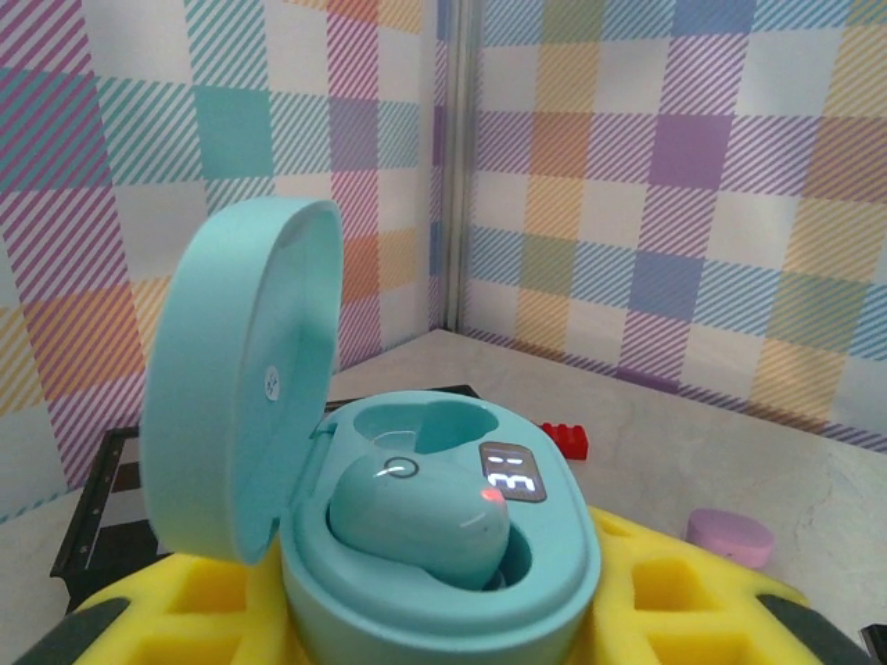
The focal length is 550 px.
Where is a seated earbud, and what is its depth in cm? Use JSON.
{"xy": [420, 511], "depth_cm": 6.0}
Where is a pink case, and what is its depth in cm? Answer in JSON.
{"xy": [735, 536], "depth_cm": 41.2}
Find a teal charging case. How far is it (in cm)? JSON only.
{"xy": [223, 409], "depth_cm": 5.1}
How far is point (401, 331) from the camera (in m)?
0.87
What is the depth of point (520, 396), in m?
0.68
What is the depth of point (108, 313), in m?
0.49
